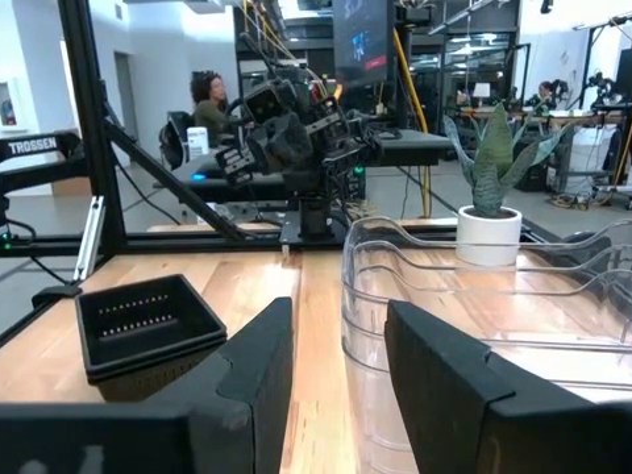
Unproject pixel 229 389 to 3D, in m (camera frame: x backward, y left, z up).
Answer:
(-0.060, 0.012, -0.022)

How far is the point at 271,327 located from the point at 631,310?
0.587 metres

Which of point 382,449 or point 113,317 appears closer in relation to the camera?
point 382,449

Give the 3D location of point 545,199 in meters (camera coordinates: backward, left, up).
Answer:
(-3.992, -2.128, 0.347)

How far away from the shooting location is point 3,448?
0.034 metres

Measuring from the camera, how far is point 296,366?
1.404 feet

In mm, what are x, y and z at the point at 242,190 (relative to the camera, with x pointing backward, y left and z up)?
(-1021, 176, 112)

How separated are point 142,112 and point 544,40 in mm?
4352

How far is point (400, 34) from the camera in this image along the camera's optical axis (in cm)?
126.2

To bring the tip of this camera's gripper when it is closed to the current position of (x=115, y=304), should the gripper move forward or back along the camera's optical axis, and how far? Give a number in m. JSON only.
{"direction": "forward", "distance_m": 0.330}

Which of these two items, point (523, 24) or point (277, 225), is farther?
point (523, 24)

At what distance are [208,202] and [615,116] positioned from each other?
3965 millimetres

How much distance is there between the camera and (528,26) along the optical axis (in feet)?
14.600

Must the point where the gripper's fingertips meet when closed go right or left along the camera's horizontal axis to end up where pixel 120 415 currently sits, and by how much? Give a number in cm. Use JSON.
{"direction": "left", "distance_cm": 2.3}

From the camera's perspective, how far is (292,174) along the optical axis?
0.711m

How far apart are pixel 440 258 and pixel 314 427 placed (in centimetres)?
42.5

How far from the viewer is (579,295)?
0.577m

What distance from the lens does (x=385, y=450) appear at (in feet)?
1.068

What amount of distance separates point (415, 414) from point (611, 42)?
509.5 centimetres

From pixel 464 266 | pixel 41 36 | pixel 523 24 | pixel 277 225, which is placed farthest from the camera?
pixel 523 24

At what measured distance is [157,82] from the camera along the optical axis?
4637 millimetres

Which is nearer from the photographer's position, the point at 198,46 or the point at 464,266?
the point at 464,266

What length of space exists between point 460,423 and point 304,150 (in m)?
0.527

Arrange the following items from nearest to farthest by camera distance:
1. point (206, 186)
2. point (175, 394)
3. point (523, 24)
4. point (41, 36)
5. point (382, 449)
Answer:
point (175, 394) < point (382, 449) < point (206, 186) < point (41, 36) < point (523, 24)

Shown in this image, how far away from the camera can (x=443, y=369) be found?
74mm

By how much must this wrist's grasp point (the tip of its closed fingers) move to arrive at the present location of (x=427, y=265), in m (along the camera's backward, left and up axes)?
(-0.566, -0.167, -0.026)

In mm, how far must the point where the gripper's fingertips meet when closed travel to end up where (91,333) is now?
401
